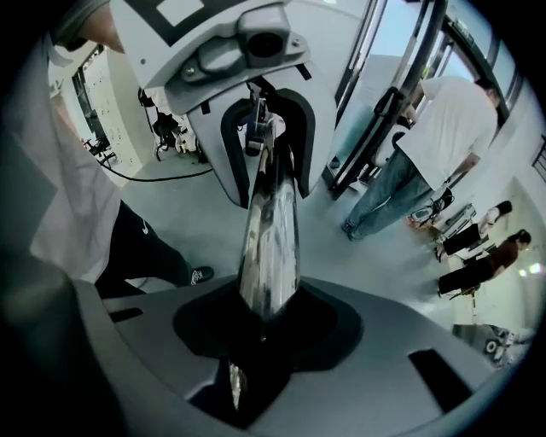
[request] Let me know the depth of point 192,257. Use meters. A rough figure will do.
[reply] About 0.84 m.
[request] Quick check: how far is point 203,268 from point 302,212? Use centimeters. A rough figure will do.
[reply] I get 98 cm.
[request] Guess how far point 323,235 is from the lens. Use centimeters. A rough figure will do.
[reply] Approximately 114 cm.
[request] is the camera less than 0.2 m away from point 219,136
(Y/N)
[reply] Y
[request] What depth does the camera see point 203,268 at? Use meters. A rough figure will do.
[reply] It's 0.76 m away.
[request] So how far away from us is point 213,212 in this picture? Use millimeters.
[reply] It's roughly 1086 mm from the lens.
